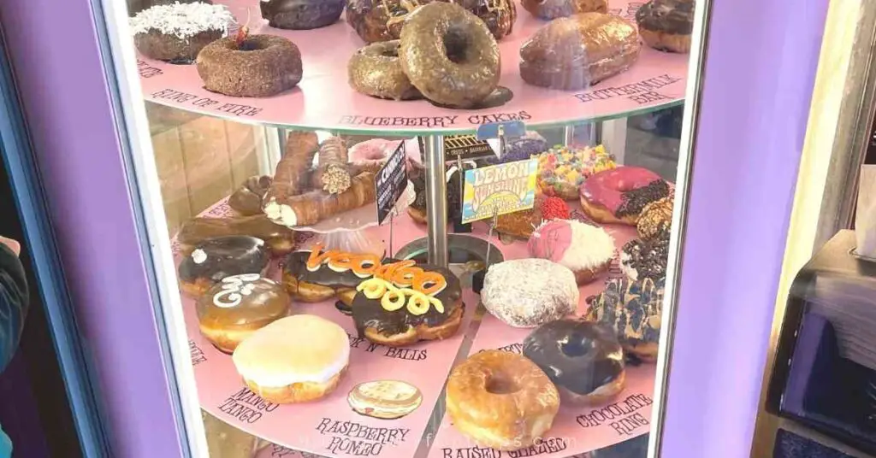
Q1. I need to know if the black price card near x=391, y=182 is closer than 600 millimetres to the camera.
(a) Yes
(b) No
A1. b

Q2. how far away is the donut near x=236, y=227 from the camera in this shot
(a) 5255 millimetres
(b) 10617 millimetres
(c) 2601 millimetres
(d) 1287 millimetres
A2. d

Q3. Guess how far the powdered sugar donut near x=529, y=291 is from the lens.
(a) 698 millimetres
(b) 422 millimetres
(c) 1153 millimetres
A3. c

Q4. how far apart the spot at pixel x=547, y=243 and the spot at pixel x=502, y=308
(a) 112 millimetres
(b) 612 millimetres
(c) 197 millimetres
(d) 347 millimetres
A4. a

